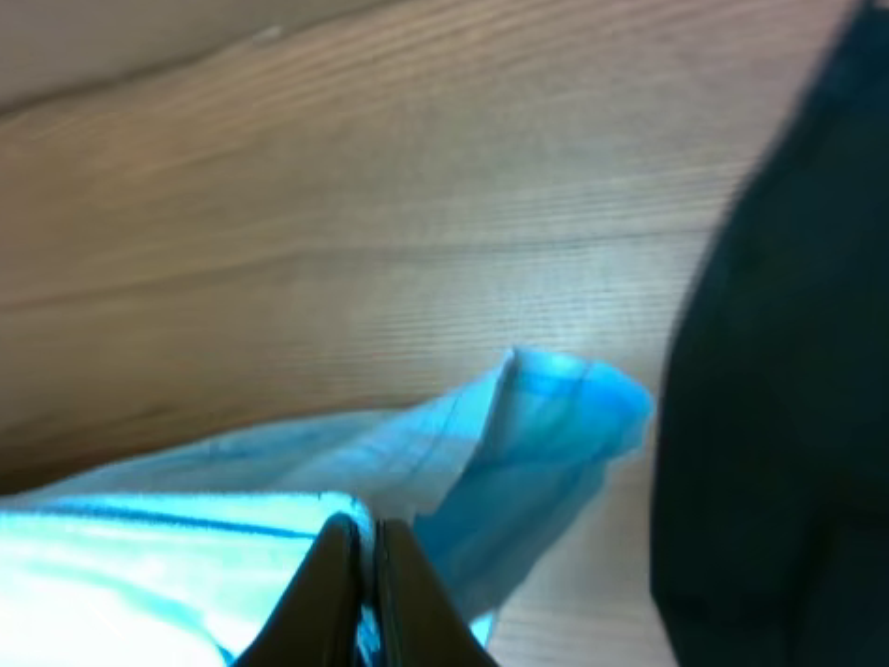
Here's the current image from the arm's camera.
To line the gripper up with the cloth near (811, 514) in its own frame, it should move 0.212 m to the right and 0.130 m down.
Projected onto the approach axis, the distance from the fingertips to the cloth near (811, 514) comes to 0.155 m.
